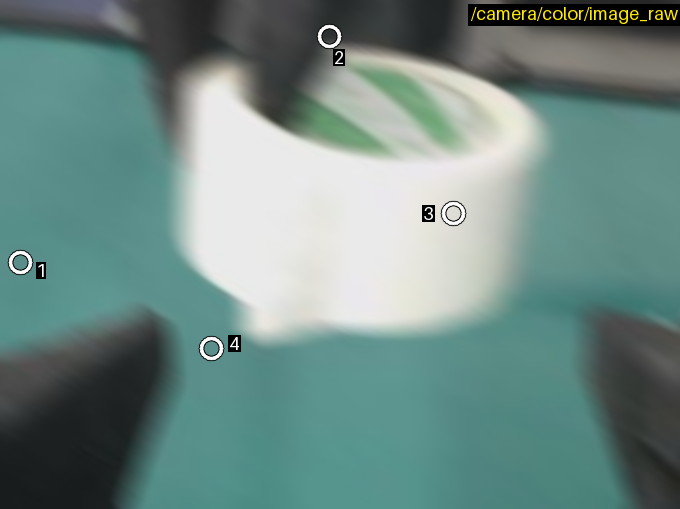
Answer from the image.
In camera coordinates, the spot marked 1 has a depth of 23.1 in.
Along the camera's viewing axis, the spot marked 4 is 21.5 in out.
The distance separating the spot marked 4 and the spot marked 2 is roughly 9.5 in.
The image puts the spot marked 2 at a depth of 13.0 in.
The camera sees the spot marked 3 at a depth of 11.6 in.
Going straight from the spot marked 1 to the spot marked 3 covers 13.4 in.
